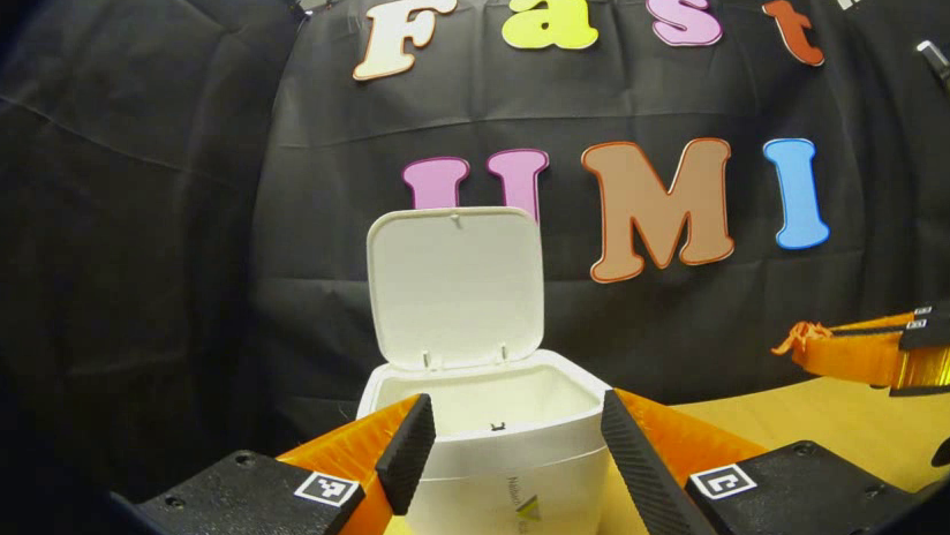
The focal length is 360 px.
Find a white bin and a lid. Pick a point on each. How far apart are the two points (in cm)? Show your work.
White bin: pixel (472, 325), depth ≈ 39.0 cm
Lid: pixel (451, 256), depth ≈ 38.1 cm
Gap across the image ≈ 9.2 cm
Depth gap = 39.0 − 38.1 = 0.9 cm
Straight-line distance = √(gap across the image² + depth gap²) = √(9.2² + 0.9²) = 9.2 cm
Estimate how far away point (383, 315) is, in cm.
36.0
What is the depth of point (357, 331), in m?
0.717
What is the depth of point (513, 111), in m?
0.737
